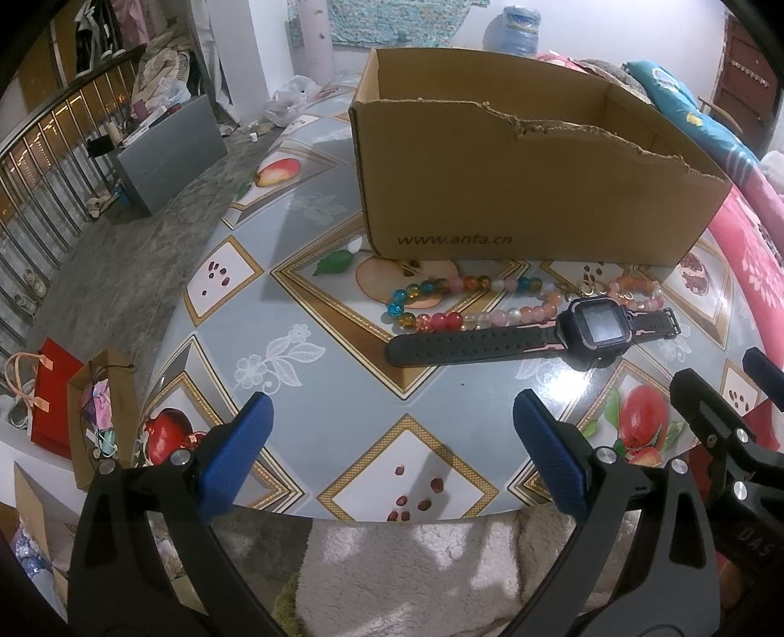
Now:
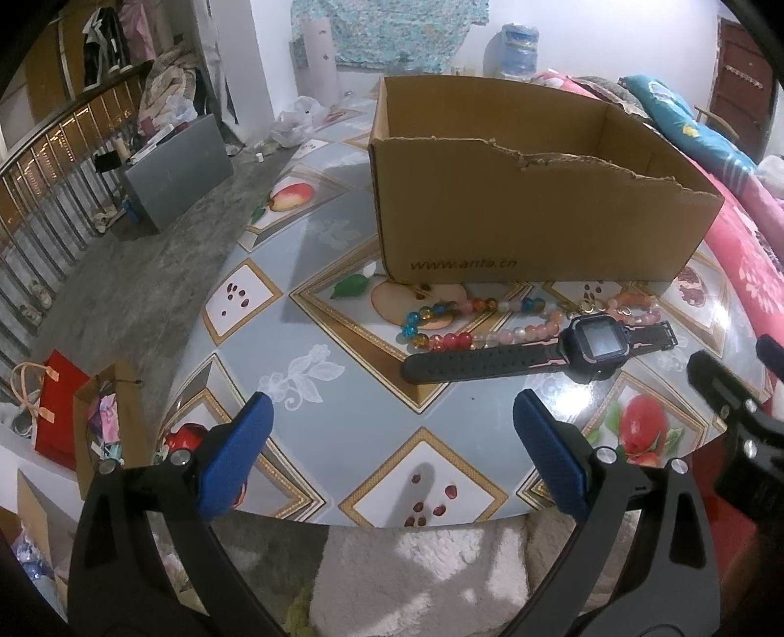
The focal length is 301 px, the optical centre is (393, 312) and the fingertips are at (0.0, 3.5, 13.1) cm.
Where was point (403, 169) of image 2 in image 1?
[387, 134]
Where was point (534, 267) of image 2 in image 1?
[530, 245]
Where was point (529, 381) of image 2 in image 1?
[524, 367]
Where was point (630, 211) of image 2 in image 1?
[634, 190]
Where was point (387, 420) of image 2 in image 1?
[369, 406]
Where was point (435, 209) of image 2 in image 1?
[423, 176]
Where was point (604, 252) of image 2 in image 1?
[605, 232]
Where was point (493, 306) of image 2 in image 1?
[486, 284]
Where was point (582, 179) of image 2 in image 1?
[583, 151]
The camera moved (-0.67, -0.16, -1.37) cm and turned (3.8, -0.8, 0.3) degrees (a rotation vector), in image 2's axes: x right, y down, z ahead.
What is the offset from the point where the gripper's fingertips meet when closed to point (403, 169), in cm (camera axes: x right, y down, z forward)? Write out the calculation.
Match in image 1: (387, 134)
Lens distortion: too large to triangulate
Depth ≈ 14.5 cm
Right of the camera ≈ 0.5 cm
Down from the camera ≈ -7.5 cm
From the fingertips = (right, down, depth) − fingertips = (0.5, -7.5, 14.5) − (0.0, 3.5, 13.1) = (0.5, -11.0, 1.4) cm
Between the fingers? no
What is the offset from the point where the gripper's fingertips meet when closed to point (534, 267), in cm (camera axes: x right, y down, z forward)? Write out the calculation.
Match in image 1: (530, 245)
Lens distortion: small
With the camera's turn undone = (530, 245) rotated by (-3.8, 0.8, -0.3) degrees = (533, 265)
Parallax in y = 265 − 267 = -2 px, too small to triangulate
Depth ≈ 20.6 cm
Right of the camera ≈ 10.5 cm
Down from the camera ≈ -3.3 cm
From the fingertips = (right, down, depth) − fingertips = (10.5, -3.3, 20.6) − (0.0, 3.5, 13.1) = (10.5, -6.8, 7.5) cm
Between the fingers? no
